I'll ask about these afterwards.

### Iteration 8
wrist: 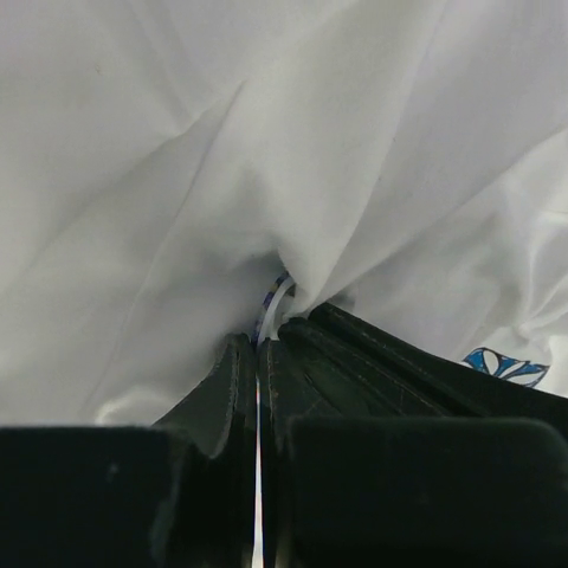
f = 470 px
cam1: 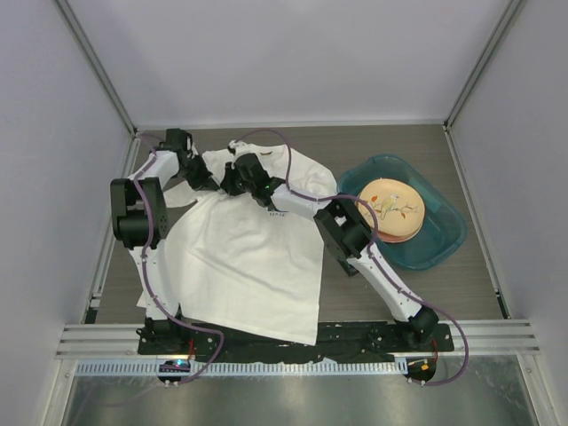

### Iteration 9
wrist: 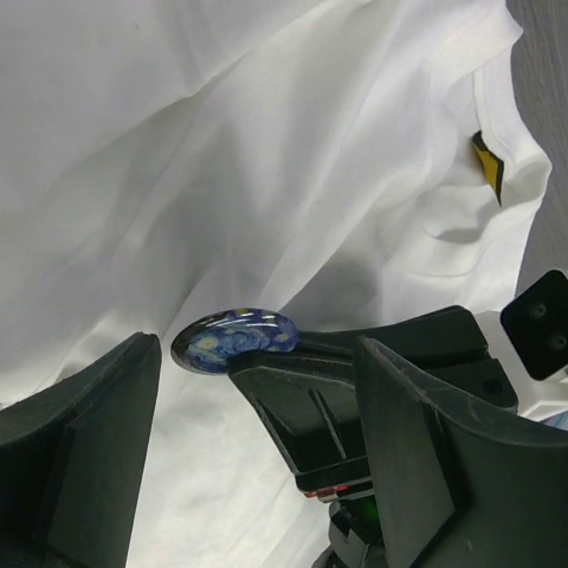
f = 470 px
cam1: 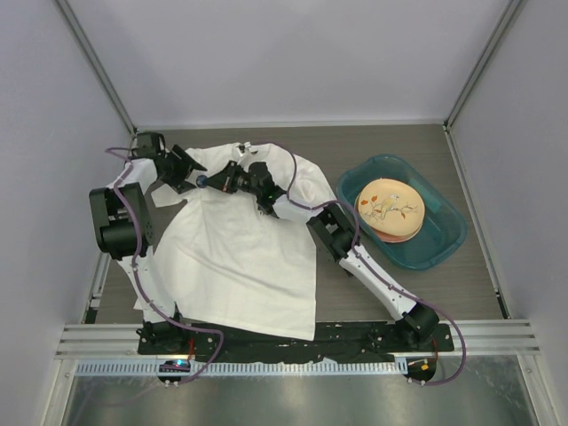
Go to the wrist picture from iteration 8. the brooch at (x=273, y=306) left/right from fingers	right: 0.006 meters
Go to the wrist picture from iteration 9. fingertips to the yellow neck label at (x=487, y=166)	0.223 meters
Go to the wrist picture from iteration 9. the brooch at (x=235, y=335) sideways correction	left: 0.007 meters
